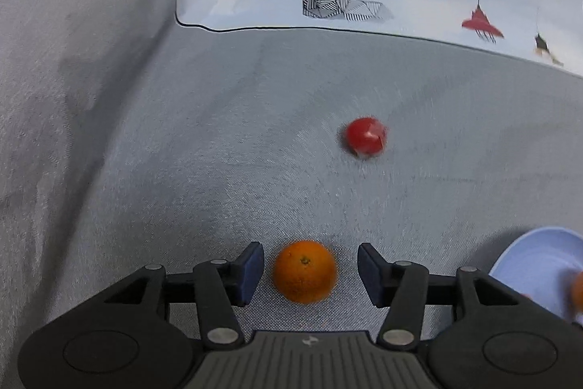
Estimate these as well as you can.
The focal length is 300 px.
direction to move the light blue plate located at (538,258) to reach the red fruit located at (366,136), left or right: left
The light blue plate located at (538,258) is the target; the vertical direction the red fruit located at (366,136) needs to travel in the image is down.
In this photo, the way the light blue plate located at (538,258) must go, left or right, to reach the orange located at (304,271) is left.
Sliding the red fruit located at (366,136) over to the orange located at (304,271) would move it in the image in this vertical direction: down.
